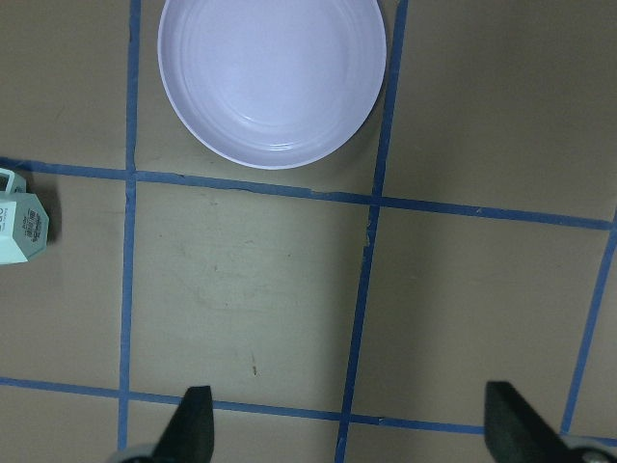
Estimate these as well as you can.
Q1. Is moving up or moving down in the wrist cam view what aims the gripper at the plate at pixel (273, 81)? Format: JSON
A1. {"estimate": "up"}

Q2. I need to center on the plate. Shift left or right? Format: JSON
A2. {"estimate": "left"}

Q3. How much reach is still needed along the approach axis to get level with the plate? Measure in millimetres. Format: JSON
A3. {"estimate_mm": 277}

